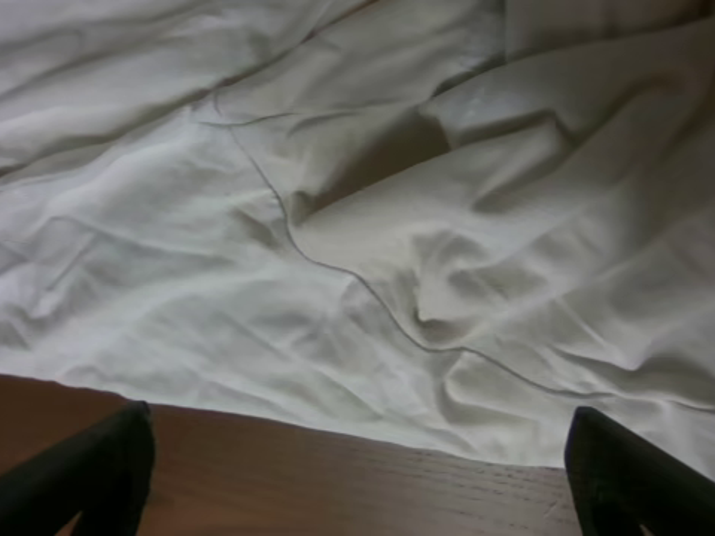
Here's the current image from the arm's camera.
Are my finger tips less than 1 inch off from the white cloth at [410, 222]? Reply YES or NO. NO
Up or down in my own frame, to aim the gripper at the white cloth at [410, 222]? up
